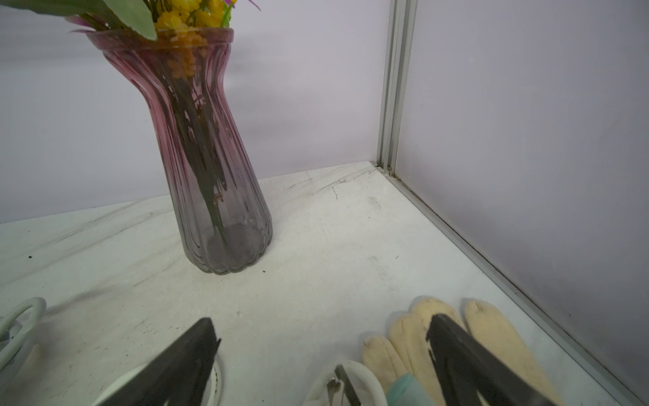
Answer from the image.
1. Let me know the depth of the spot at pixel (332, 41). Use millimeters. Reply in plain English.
Looking through the camera, the spot at pixel (332, 41) is about 397 mm away.
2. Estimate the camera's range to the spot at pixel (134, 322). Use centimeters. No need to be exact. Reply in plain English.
The spot at pixel (134, 322) appears at a camera distance of 22 cm.
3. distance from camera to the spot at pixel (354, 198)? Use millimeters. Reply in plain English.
The spot at pixel (354, 198) sits 385 mm from the camera.
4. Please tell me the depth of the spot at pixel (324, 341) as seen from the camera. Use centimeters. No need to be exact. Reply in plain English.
The spot at pixel (324, 341) lies at roughly 20 cm from the camera.
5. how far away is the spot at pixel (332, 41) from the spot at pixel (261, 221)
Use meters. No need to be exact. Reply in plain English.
Measured point to point, the spot at pixel (261, 221) and the spot at pixel (332, 41) are 0.32 m apart.
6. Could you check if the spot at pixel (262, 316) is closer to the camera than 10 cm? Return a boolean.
False
